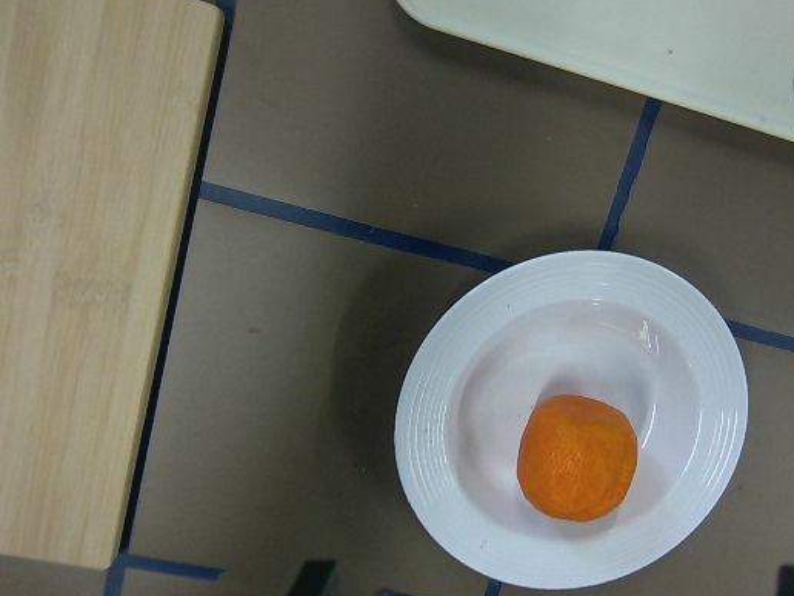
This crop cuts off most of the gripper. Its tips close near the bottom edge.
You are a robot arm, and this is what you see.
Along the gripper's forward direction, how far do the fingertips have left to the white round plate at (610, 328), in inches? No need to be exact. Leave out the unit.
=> 11
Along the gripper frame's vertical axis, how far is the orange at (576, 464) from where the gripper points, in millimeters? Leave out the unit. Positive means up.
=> -45
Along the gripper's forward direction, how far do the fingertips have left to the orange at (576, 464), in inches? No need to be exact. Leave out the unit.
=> 9
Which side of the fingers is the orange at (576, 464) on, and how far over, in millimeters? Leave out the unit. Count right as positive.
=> 31
